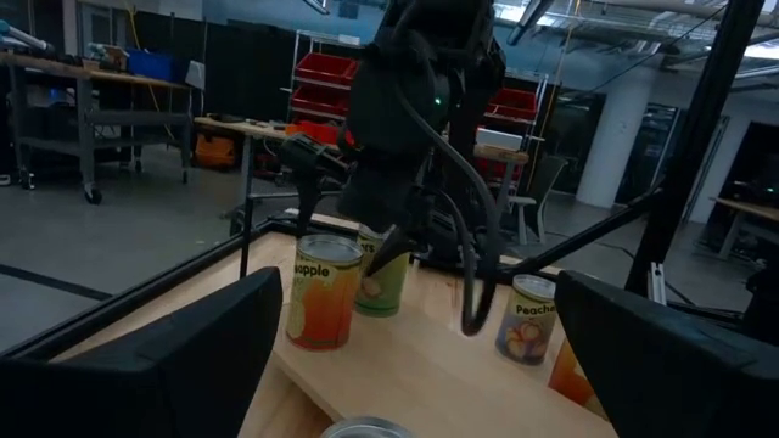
Q1. For alignment with the can located at 325,281, would you move the gripper left or right?
(A) right
(B) left
A1. B

Q2. What distance along the pointing axis separates the jaws from the can located at 325,281?
(A) 15 cm
(B) 24 cm
(C) 39 cm
A2. B

